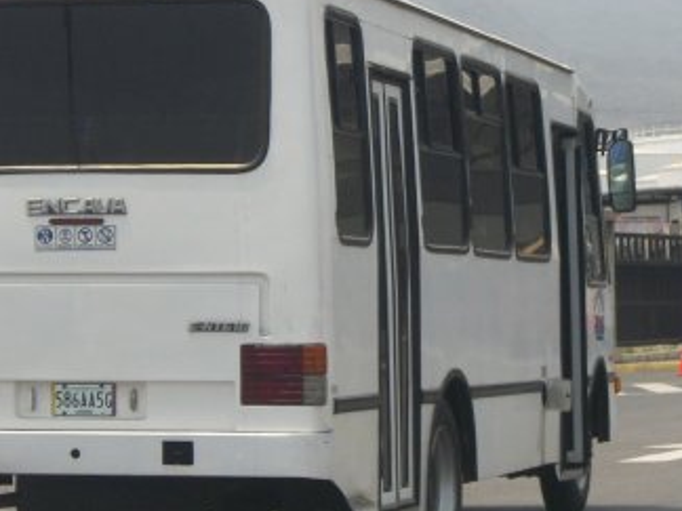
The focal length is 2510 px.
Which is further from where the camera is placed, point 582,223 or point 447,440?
point 582,223

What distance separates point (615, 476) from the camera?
2264 cm

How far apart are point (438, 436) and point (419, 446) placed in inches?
20.4

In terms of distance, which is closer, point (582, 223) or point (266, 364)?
point (266, 364)

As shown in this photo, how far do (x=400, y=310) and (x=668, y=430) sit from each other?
1703 centimetres

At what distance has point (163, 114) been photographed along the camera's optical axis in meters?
12.8

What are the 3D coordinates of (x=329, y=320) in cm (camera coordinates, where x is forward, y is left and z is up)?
(1250, 6, -32)

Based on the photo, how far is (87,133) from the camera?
12821 millimetres

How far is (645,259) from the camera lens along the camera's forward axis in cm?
6096

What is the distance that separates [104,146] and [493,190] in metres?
3.73

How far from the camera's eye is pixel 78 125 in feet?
42.1

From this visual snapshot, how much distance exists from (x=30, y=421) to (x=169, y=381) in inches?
29.8

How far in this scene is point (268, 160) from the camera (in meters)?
12.5

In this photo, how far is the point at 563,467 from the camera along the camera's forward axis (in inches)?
701

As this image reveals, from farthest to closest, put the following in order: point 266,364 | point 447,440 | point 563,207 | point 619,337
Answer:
1. point 619,337
2. point 563,207
3. point 447,440
4. point 266,364

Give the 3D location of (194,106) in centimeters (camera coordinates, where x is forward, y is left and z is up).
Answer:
(1272, 74, 76)

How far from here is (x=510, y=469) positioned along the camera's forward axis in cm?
1606

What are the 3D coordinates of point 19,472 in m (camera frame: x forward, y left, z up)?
(12.59, 1.61, -1.09)

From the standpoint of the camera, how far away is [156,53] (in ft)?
41.9

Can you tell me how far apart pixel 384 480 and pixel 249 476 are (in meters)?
1.25

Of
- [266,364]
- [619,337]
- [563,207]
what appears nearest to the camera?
[266,364]

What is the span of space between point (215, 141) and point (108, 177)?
1.90ft

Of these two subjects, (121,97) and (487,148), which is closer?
(121,97)
